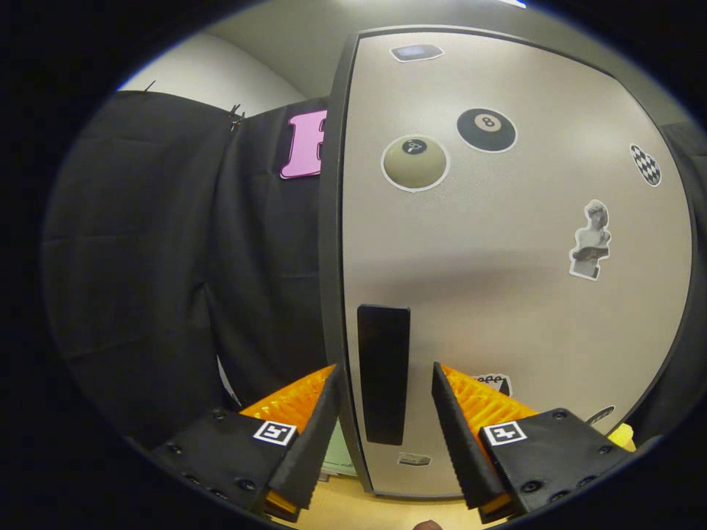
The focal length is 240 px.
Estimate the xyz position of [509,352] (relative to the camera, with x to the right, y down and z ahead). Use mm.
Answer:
(107, 71, 127)

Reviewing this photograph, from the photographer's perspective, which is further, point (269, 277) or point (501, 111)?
point (269, 277)

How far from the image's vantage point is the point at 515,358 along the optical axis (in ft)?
0.413

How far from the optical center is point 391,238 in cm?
15.0

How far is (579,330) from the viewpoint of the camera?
106mm

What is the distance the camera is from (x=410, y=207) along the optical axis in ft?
0.475

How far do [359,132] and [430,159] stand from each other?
0.197 feet

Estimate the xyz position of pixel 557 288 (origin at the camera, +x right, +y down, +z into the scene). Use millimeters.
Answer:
(136, 18, 113)

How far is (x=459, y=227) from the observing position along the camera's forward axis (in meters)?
0.135

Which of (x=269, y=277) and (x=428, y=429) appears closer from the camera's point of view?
(x=428, y=429)

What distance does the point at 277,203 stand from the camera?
0.882 meters

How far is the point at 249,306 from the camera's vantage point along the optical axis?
2.838 feet

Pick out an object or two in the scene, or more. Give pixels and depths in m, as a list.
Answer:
- cabinet door [512,258]: 0.124 m

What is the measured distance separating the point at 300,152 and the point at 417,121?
848mm

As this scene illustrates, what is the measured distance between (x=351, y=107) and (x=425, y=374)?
243 mm

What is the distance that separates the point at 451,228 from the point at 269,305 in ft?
2.743

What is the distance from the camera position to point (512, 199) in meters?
0.121

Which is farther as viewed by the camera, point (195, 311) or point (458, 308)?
point (195, 311)
